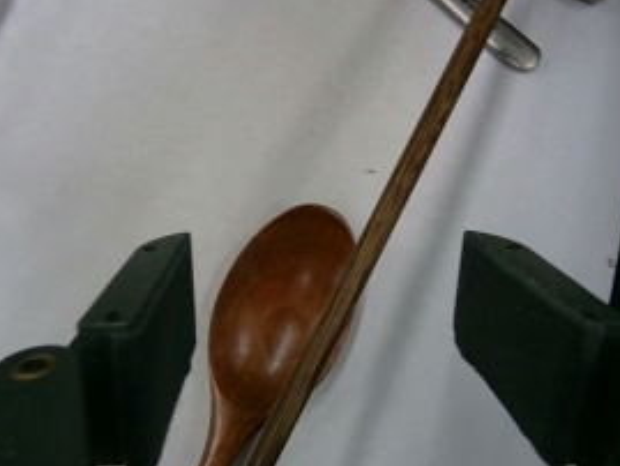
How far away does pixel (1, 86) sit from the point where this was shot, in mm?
182 mm.

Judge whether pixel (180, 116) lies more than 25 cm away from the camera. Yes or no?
No.

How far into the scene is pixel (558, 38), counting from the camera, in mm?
196 mm.

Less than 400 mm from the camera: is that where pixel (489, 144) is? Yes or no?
Yes.

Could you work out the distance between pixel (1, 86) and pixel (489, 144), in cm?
18.2 cm.

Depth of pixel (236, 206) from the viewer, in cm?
17.4 cm.

